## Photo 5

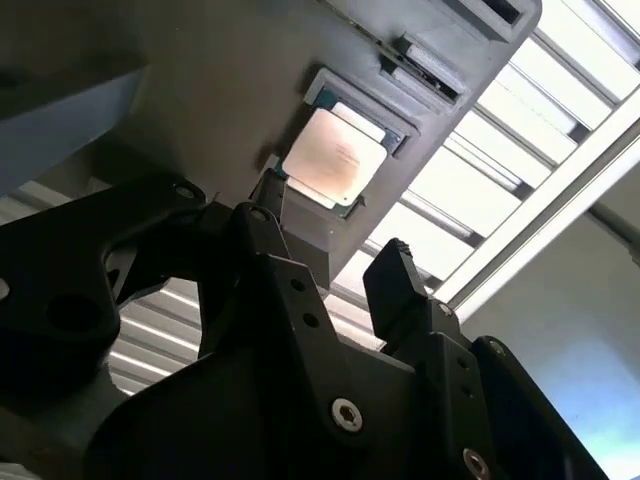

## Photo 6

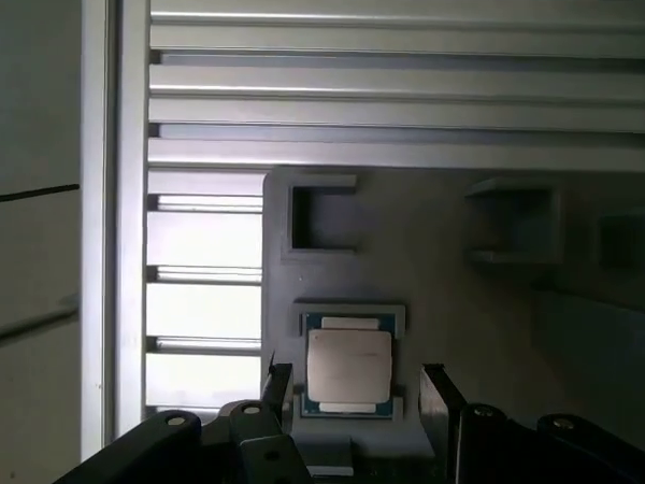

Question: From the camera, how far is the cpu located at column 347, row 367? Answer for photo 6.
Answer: 8.4 in

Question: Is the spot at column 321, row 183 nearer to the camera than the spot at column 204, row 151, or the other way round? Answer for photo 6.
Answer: the spot at column 321, row 183

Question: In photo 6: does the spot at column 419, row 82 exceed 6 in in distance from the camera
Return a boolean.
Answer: true

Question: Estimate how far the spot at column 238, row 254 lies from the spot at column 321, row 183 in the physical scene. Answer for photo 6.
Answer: 2.8 in

